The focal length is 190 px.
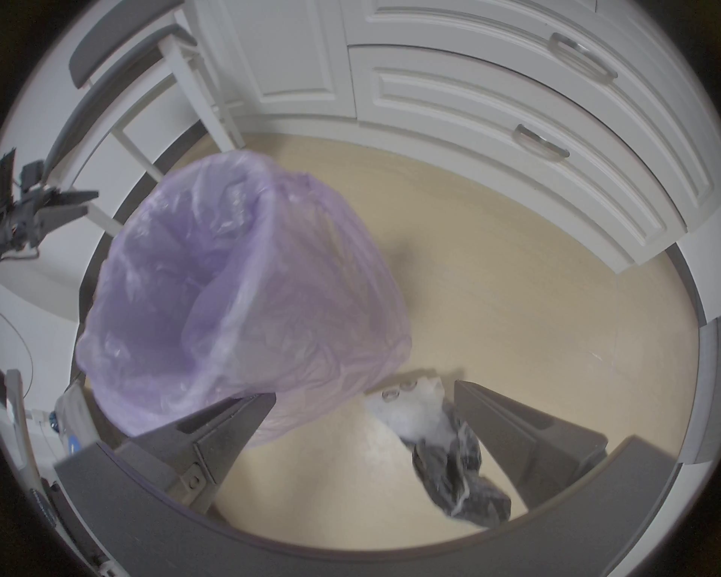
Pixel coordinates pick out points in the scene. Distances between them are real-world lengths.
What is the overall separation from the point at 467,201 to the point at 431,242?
148 mm

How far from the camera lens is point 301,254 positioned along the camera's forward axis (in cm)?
10.2

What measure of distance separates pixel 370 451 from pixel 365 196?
1.557 feet

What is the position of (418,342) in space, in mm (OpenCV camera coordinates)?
(92, 85, 293)

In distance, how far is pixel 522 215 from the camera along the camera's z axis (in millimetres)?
349

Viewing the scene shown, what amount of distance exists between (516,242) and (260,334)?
46.0 cm

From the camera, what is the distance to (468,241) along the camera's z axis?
342 millimetres

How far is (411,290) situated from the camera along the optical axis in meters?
0.323

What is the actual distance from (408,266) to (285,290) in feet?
0.910

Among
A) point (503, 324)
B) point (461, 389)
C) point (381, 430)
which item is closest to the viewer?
point (461, 389)

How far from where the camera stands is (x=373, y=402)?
0.237 meters

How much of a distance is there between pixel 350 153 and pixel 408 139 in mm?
160

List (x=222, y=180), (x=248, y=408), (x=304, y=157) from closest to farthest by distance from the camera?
(x=248, y=408) < (x=222, y=180) < (x=304, y=157)

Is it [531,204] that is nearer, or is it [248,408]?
[248,408]

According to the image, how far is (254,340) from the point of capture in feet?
0.257

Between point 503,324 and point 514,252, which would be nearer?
point 503,324

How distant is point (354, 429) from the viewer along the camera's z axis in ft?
0.836

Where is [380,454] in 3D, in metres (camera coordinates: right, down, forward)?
(0.030, 0.250, 0.237)

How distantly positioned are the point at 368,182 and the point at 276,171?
355 millimetres

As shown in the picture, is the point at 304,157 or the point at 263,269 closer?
the point at 263,269

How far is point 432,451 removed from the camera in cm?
13.4

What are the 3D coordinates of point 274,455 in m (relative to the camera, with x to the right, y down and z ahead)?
(-0.142, 0.276, 0.245)

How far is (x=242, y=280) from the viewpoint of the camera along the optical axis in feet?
0.256
